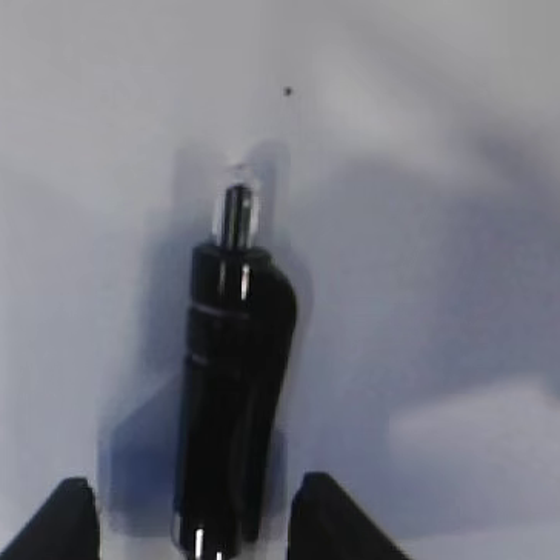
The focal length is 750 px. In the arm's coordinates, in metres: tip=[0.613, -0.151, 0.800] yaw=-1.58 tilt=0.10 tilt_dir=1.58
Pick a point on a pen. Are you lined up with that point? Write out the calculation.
Pen: pixel (223, 446)
Going straight down, the gripper lands at: (188, 498)
Offset right in the picture ≈ 0.006 m
Offset up in the picture ≈ 0.012 m
Picture right, in the arm's axes = (cos(yaw), sin(yaw)) = (cos(-1.58), sin(-1.58)) = (-0.009, -1.000)
Picture up, in the arm's axes = (-sin(yaw), cos(yaw)) = (1.000, -0.009)
Move = offset right * picture right + offset up * picture up = 0.006 * (-0.009, -1.000) + 0.012 * (1.000, -0.009) = (0.012, -0.006) m
Goal = tip + move = (0.613, -0.151) + (0.012, -0.006) = (0.625, -0.157) m
Length of the move = sqrt(0.012^2 + (-0.006)^2) = 0.013 m
Lined up (within 0.02 m)? 0.013 < 0.02, so yes
